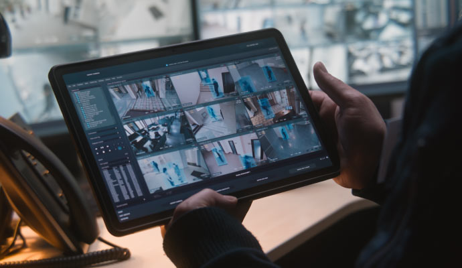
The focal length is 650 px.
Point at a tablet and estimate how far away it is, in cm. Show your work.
Location: (191, 125)
Edges: (71, 131), (318, 117)
Apparent size = √((318 - 71)² + (131 - 117)²) = 247 px
True size ≈ 25.0 cm
Depth = focal length × true size / apparent size = 650 × 25.0 / 247 = 65.8 cm
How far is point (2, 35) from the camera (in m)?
0.714
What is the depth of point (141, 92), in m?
0.651
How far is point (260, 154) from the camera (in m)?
0.668
